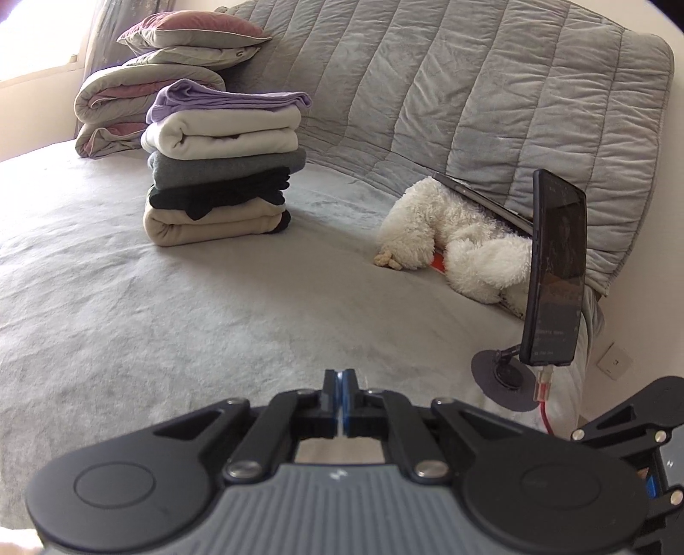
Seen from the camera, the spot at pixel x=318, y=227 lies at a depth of 463 mm.
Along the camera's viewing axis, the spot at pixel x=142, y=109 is 697 mm out.
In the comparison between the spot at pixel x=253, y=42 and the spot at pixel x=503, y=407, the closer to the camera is the spot at pixel x=503, y=407.
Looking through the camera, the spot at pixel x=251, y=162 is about 353 mm away.
